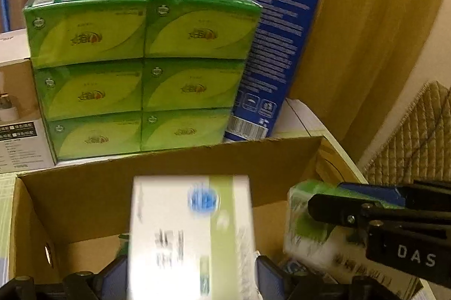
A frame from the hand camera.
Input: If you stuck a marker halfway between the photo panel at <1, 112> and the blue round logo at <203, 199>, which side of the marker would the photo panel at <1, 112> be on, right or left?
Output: left
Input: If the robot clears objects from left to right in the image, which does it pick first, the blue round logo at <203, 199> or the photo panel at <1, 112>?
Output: the photo panel
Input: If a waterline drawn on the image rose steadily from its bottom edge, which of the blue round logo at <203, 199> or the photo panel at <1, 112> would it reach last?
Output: the photo panel
